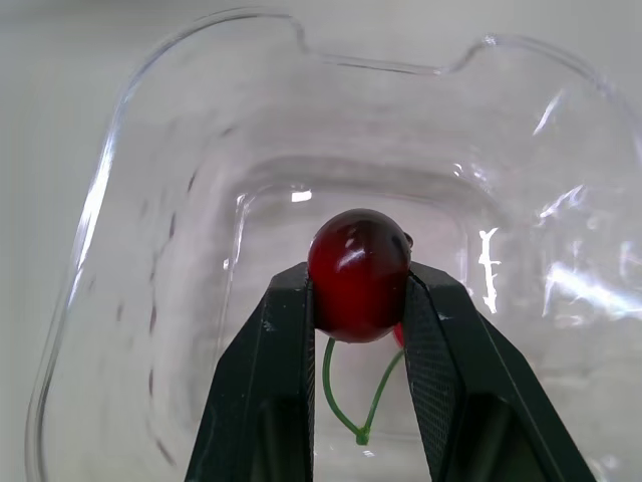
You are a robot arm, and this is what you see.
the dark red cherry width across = 2.2 cm.
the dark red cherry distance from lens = 8.3 cm.
